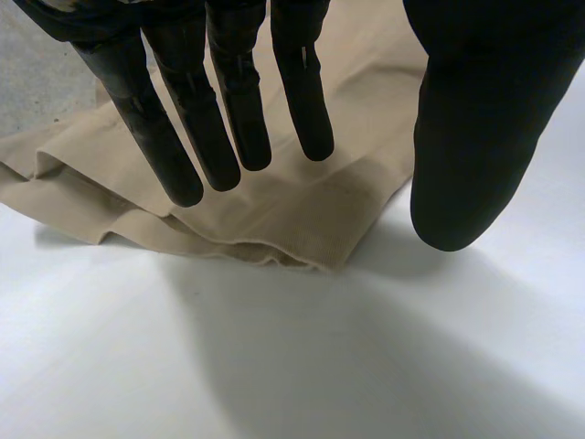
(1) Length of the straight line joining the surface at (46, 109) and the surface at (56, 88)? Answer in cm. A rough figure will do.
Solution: It comes to 4 centimetres.
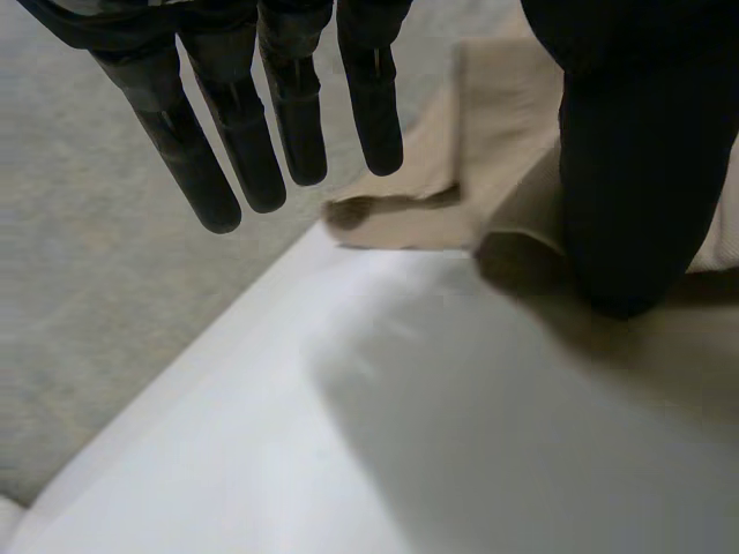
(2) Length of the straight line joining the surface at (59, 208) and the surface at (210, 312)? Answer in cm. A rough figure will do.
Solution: It comes to 18 centimetres.
